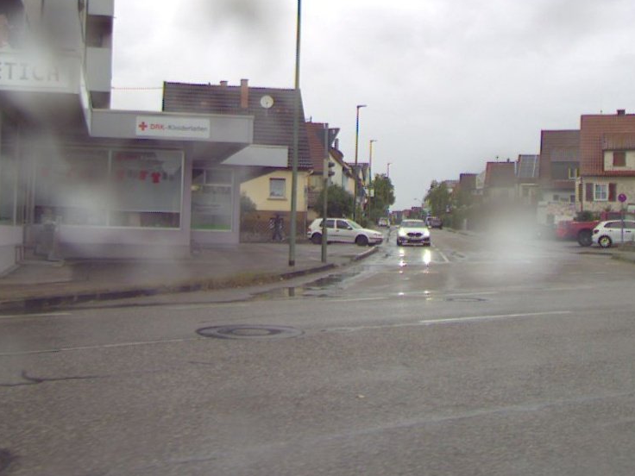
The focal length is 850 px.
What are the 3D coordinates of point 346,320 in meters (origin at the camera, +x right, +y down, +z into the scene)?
(0.32, 0.97, 10.61)

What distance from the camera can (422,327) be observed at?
1032 centimetres

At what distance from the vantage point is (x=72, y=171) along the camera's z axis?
23.7 metres

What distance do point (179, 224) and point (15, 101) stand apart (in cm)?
670

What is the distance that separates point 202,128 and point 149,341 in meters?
14.7

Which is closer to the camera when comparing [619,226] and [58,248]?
[58,248]

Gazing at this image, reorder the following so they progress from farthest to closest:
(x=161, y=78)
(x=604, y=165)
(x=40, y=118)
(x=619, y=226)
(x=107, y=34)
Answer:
(x=604, y=165), (x=161, y=78), (x=619, y=226), (x=107, y=34), (x=40, y=118)

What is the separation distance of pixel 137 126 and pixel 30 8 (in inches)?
161

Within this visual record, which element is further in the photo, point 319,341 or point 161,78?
point 161,78

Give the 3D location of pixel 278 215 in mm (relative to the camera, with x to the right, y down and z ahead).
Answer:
(-2485, -1348, 51778)

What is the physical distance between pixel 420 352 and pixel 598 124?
68840 millimetres

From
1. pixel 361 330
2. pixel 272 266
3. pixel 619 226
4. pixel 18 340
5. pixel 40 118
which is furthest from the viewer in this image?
pixel 619 226

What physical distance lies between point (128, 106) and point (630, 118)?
59.0 metres

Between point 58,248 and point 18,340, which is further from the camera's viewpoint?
point 58,248

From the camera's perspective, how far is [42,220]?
76.2 feet

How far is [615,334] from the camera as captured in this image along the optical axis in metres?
10.2

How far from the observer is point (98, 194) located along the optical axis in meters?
23.9

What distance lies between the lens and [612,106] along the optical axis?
73.6m

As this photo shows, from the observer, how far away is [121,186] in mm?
23986

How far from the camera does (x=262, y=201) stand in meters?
55.2

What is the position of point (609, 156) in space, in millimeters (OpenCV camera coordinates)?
(23278, -6364, 70162)

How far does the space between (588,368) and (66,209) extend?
18.9m

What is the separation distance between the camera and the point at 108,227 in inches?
939
